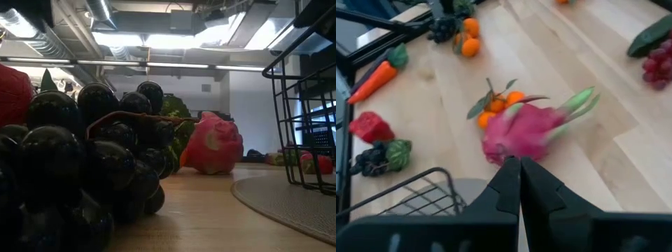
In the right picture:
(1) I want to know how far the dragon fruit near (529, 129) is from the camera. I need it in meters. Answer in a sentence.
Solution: By my estimate, the dragon fruit near (529, 129) is 0.312 metres from the camera.
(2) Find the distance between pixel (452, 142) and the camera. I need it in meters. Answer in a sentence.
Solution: The distance between the lens and pixel (452, 142) is 0.429 metres.
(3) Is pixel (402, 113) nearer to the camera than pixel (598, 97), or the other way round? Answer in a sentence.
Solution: Between pixel (598, 97) and pixel (402, 113), the one more in the foreground is pixel (598, 97).
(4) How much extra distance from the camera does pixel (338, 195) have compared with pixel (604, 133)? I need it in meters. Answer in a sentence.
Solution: Seen from the camera, pixel (338, 195) lies further off than pixel (604, 133) by about 0.060 metres.
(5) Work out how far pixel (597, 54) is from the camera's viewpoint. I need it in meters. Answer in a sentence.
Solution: The image puts pixel (597, 54) at a depth of 0.434 metres.
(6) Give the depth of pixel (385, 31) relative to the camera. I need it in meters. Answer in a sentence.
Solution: Measured from the camera, pixel (385, 31) is 0.720 metres away.
